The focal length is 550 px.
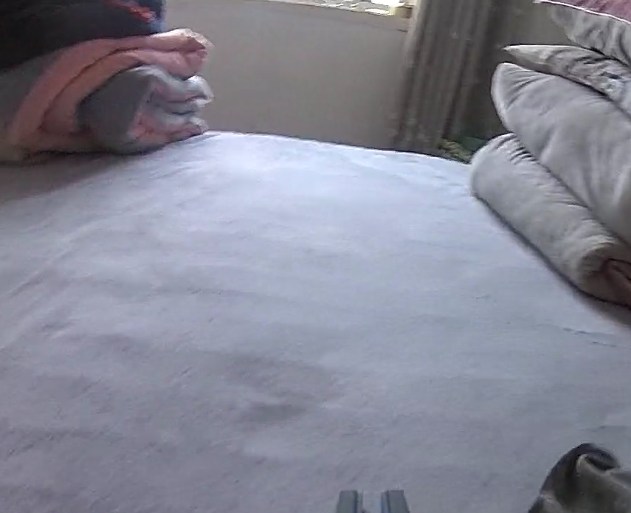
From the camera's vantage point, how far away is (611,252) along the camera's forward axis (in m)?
0.677

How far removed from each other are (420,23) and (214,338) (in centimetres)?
211.2

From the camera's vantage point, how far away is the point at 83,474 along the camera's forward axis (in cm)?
29.4

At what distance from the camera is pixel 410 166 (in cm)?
135.4

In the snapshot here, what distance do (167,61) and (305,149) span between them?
1.350 feet

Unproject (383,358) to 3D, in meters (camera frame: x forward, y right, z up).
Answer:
(0.469, 0.059, -0.088)

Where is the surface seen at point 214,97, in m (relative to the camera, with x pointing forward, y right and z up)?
(2.418, -0.461, 0.731)

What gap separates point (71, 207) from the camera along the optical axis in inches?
30.67

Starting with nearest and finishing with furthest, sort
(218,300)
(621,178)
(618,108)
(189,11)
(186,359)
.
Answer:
1. (186,359)
2. (218,300)
3. (621,178)
4. (618,108)
5. (189,11)

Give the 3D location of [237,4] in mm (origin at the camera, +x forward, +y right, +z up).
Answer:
(2320, -369, 1160)

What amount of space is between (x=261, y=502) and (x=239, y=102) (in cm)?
231.4

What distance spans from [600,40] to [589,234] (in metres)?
0.382

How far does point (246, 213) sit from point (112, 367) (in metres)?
0.441

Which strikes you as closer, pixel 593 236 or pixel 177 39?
pixel 593 236

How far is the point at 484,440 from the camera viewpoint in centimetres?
37.4

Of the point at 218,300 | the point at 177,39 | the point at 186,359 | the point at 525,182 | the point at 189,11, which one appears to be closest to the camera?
the point at 186,359

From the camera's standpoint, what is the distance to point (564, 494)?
308mm

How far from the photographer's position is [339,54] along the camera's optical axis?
2374mm

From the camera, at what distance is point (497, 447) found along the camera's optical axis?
0.366 meters

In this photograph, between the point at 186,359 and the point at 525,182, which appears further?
the point at 525,182

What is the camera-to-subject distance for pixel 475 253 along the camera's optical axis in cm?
78.0

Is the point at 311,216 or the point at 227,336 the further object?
the point at 311,216

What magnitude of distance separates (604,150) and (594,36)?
0.289 meters
